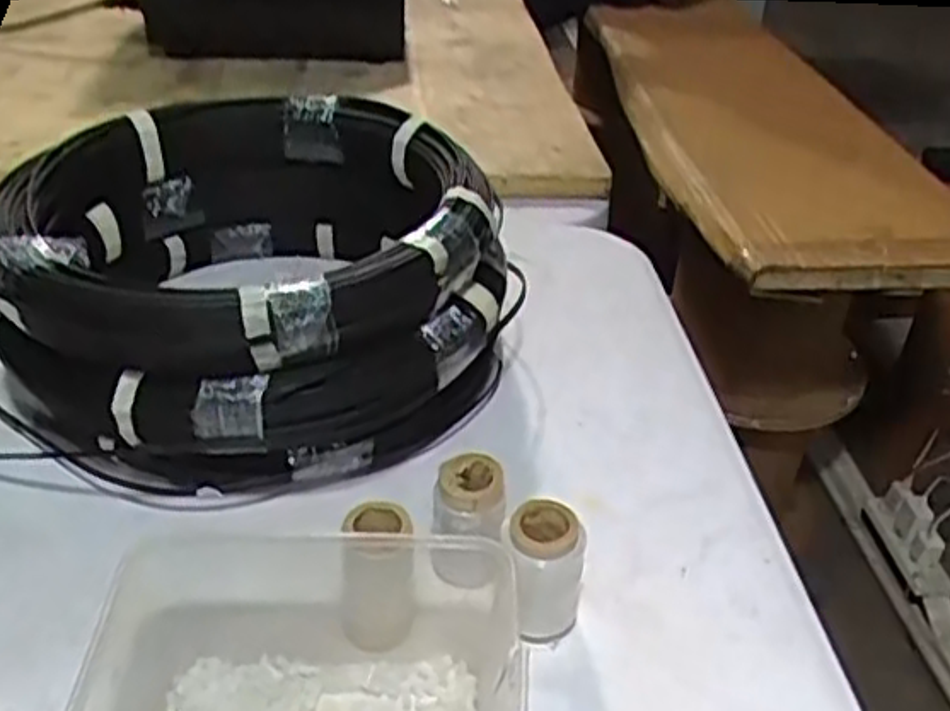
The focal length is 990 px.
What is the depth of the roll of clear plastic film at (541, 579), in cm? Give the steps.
Edges: (538, 497), (556, 640)
Physical span ≈ 7.0 cm
Span in pixels = √((556 − 538)² + (640 − 497)²) = 144 px
Distance = focal length × physical span / span in pixels = 990 × 7.0 / 144 = 48.1 cm
